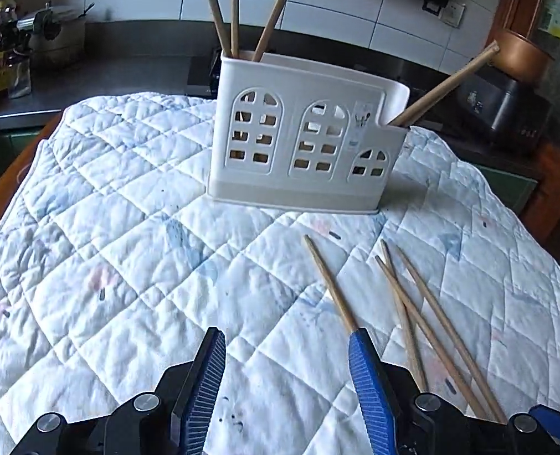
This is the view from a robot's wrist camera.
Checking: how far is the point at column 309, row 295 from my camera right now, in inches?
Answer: Around 10 inches
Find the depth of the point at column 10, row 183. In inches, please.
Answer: Around 12 inches
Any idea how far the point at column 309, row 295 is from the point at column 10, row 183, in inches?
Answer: Around 14 inches
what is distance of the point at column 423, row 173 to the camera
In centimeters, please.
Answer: Around 50 centimeters
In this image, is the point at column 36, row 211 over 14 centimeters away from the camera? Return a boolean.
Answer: True
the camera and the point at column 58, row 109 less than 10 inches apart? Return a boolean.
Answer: False
